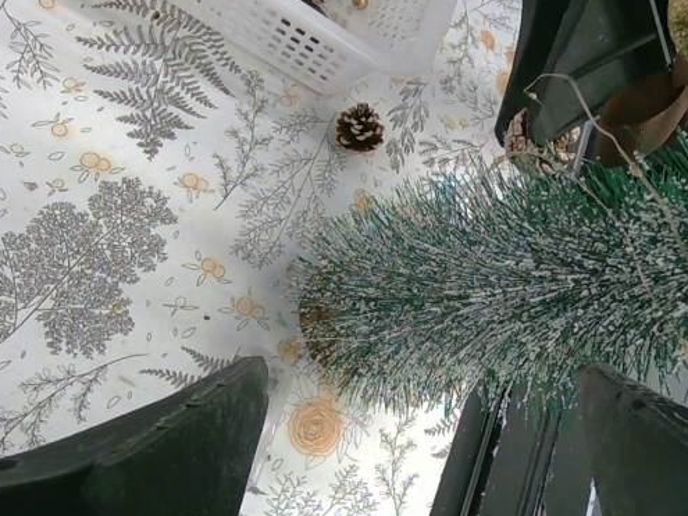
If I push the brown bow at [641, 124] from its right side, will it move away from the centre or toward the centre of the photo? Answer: toward the centre
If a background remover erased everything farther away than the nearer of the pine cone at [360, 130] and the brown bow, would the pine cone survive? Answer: no
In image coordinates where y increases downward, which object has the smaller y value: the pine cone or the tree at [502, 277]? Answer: the pine cone
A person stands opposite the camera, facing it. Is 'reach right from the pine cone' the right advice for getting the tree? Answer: no
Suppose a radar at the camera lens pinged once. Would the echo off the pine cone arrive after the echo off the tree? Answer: yes
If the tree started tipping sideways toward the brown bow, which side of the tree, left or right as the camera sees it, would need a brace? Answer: right
